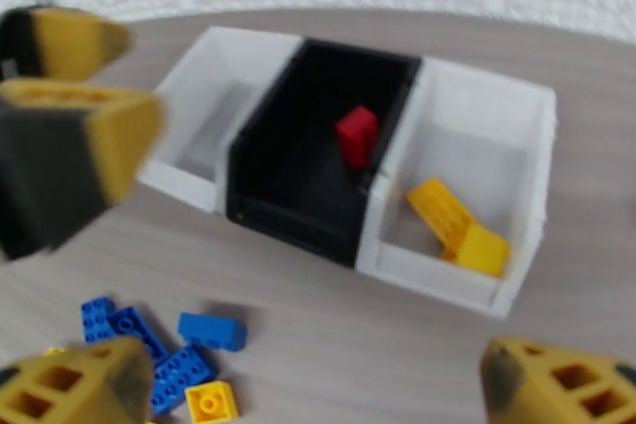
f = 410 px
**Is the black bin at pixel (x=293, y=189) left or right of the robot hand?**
Left.

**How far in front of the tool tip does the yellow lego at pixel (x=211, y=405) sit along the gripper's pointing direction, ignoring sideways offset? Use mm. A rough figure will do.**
95 millimetres.

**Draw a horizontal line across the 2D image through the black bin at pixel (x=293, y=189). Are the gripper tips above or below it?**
Below.

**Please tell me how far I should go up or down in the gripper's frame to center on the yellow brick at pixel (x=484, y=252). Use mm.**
Down: 95 millimetres.

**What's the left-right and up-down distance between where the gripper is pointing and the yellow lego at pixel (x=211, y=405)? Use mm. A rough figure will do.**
Left: 86 millimetres, down: 203 millimetres.

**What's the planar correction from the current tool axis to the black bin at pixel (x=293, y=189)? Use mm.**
Left: 26 millimetres, down: 107 millimetres.

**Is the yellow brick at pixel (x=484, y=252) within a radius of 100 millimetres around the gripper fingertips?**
No.

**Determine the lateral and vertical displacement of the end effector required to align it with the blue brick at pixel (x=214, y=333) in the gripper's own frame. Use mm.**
Left: 82 millimetres, down: 158 millimetres.

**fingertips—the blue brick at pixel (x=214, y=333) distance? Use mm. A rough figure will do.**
224 millimetres.

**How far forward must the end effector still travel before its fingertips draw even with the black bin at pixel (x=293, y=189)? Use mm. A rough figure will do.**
268 millimetres.

